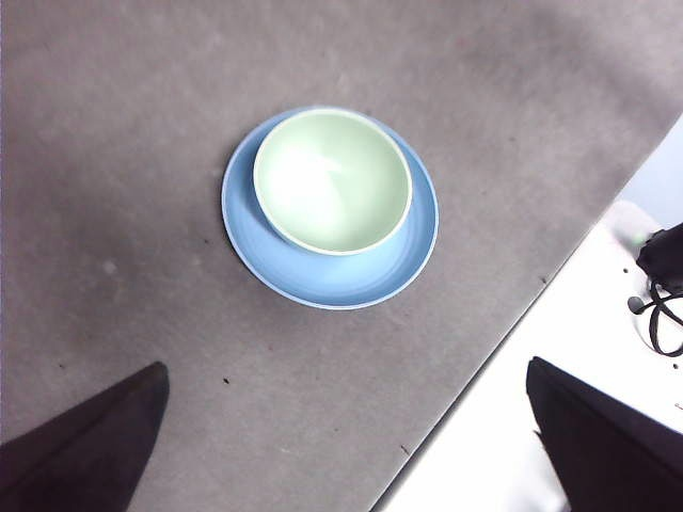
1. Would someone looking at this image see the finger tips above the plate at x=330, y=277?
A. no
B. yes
A
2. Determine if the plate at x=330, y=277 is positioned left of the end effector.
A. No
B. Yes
B
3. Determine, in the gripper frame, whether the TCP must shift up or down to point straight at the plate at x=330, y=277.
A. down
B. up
A
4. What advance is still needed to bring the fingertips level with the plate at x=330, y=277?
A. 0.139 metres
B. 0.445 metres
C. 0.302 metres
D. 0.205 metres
C
